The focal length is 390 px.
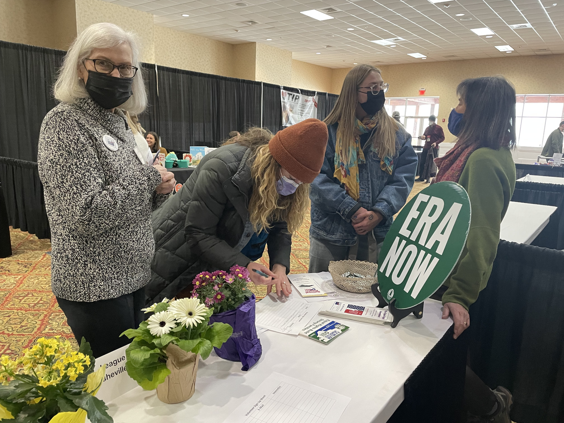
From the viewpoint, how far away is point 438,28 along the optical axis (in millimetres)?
9016

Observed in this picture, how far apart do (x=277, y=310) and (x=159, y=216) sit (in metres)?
0.57

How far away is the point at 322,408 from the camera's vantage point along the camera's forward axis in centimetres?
85

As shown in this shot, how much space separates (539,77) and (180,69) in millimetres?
11108

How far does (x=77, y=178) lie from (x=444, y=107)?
1496 cm

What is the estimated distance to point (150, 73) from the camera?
771cm

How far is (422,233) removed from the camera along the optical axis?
1.19 meters

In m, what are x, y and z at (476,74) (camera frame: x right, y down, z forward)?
(6.61, -4.64, 13.34)

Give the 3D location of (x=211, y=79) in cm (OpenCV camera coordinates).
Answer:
(-161, -302, 902)

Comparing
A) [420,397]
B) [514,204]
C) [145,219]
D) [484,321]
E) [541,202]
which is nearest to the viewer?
[420,397]

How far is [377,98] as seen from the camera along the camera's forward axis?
5.90ft

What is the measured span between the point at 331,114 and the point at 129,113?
936mm

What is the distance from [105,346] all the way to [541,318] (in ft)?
5.14

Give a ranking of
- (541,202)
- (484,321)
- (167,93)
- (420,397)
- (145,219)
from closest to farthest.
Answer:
(420,397) < (145,219) < (484,321) < (541,202) < (167,93)

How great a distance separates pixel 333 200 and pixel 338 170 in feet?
0.48

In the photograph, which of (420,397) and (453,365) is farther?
(453,365)

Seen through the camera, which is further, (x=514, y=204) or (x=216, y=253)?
(x=514, y=204)

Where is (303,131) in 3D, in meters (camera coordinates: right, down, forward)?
(0.07, -0.25, 1.23)

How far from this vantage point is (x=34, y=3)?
23.4 feet

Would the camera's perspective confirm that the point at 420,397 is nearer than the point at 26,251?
Yes

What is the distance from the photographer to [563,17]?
25.5 ft

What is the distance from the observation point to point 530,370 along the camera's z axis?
5.06 feet

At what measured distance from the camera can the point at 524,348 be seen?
1.55 m
